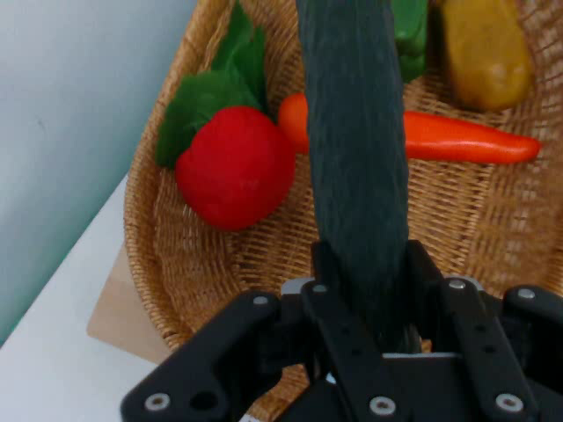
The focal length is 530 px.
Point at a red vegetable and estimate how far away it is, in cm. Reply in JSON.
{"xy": [235, 171], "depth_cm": 34.5}
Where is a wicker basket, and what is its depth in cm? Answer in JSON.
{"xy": [487, 221], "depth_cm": 36.5}
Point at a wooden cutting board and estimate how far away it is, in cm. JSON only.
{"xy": [120, 323], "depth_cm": 39.2}
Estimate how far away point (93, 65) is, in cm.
40.3
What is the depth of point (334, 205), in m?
0.17
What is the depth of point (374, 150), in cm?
16.9
